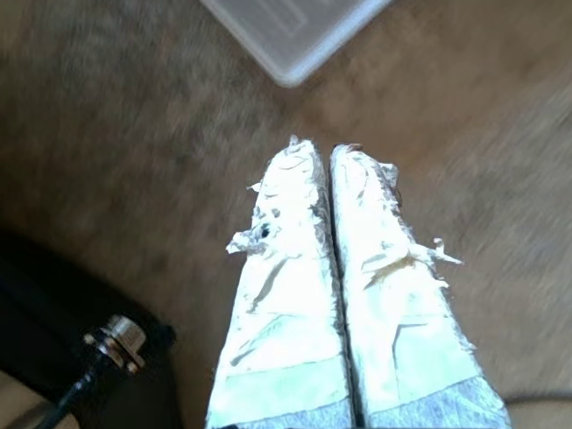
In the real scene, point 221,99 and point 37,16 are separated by 6.4 inches, point to point.
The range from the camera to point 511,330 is 22.1 inches.
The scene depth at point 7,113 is 18.6 inches.
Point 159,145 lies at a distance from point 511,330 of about 15.1 inches.
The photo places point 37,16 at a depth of 17.5 inches.
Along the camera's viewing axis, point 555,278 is 21.2 inches out.
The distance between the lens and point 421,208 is 20.0 inches.
